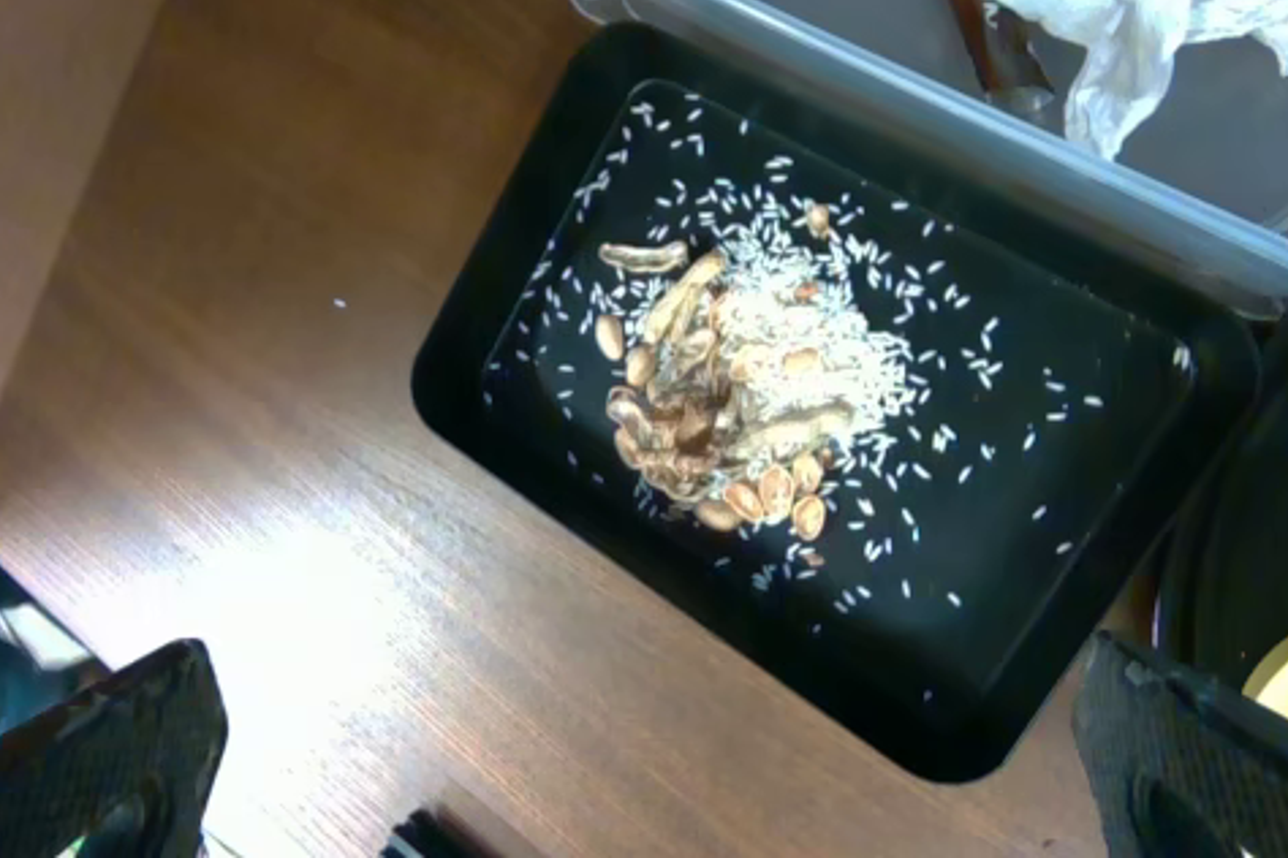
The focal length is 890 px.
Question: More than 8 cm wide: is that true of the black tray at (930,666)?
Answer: yes

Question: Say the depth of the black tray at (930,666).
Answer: Looks like 13.4 in.

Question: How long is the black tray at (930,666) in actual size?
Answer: It's about 11.1 in long.

